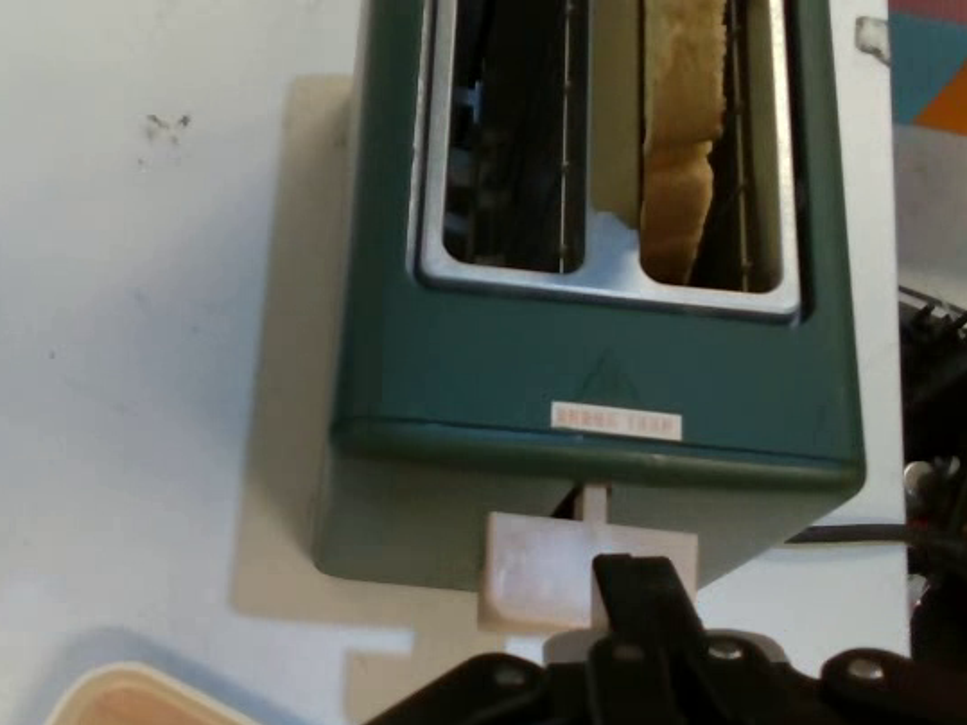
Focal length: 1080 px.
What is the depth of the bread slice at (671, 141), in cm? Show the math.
Actual size ≈ 1.5 cm
Edges: (644, 141), (712, 142)
Size in pixels = √((712 - 644)² + (142 - 141)²) = 68 px
Distance from the camera = focal length × actual size / size in pixels = 1080 × 1.5 / 68 = 23.8 cm
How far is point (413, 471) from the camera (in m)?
0.25
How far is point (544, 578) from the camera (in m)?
0.25
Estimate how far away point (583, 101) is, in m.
0.28
